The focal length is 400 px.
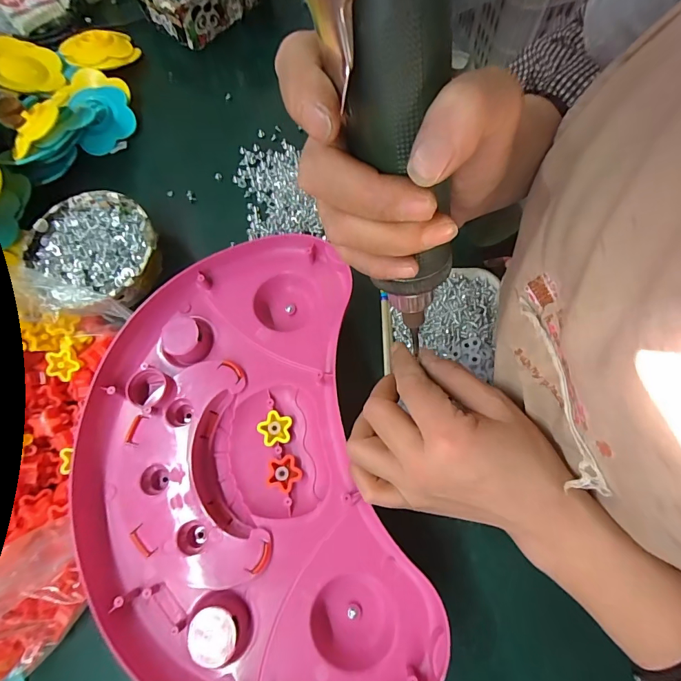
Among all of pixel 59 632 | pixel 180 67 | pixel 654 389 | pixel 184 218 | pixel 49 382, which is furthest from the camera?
pixel 180 67

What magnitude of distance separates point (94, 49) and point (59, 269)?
29.9cm

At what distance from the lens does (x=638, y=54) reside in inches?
6.61

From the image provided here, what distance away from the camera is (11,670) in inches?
10.32

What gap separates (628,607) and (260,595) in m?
0.219

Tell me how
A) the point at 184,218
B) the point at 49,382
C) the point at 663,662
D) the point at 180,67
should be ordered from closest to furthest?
the point at 663,662, the point at 49,382, the point at 184,218, the point at 180,67

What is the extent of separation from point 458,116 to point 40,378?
37.3 cm

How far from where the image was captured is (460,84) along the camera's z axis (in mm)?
130

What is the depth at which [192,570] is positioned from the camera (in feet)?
0.889

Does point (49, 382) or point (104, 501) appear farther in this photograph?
point (49, 382)

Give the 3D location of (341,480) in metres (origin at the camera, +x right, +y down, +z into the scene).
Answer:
(0.001, 0.102, 0.289)

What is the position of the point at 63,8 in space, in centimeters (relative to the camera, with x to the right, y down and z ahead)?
(-35.6, -42.5, 50.9)

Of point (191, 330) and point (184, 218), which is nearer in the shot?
point (191, 330)

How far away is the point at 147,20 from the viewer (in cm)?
49.9

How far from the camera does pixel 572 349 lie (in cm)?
18.4

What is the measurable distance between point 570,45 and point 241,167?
305 mm

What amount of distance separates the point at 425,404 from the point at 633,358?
0.345 ft

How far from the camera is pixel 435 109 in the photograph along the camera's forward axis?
0.135 m

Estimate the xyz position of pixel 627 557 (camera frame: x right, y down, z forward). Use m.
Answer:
(0.153, 0.116, 0.212)

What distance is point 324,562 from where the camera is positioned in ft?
0.894

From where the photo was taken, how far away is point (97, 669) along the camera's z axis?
287 mm

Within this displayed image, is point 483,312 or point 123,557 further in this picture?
point 483,312

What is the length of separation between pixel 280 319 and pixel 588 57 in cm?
28.2
